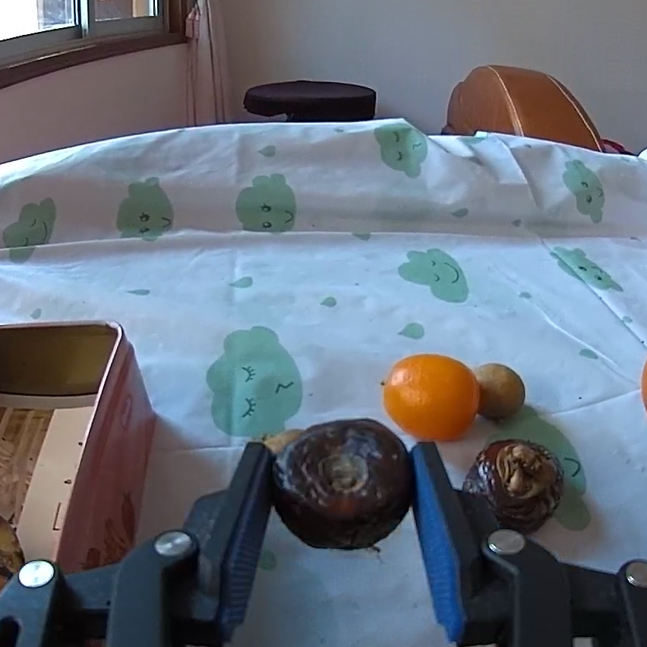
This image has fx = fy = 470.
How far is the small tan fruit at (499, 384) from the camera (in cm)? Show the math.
Real size ≈ 2.5 cm
Endpoints: (498, 363), (503, 420)
Apparent size = sqrt((503 - 498)^2 + (420 - 363)^2) = 57 px
Depth = focal length * real size / apparent size = 470 * 2.5 / 57 = 20.6 cm
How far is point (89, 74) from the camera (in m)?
1.272
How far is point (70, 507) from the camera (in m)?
0.103
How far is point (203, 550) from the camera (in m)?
0.078
